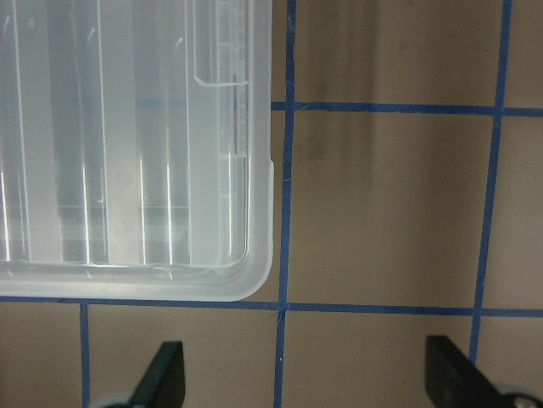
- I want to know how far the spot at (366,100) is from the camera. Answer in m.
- 0.449 metres
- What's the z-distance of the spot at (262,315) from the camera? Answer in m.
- 0.486 metres
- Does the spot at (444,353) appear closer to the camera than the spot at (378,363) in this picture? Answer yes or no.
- Yes
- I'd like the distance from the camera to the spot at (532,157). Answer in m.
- 0.453 metres
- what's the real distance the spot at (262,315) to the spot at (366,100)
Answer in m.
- 0.281 metres
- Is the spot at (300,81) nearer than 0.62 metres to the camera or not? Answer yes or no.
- Yes
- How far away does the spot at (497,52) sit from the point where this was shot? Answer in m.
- 0.439 metres
